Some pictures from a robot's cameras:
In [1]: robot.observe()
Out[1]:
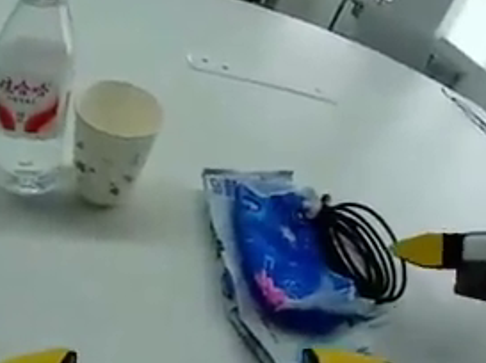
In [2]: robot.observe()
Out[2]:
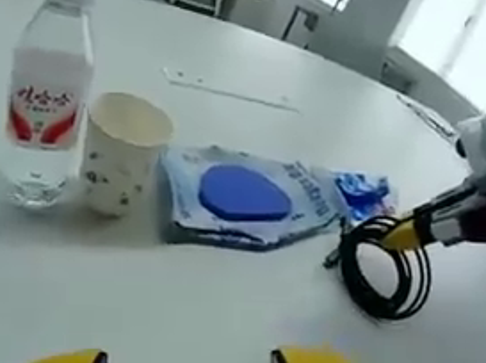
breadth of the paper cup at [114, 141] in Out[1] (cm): 5.4
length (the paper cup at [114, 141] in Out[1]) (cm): 9.8
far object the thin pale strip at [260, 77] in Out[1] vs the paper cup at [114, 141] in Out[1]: thin pale strip
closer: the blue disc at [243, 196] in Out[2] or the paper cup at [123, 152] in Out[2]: paper cup
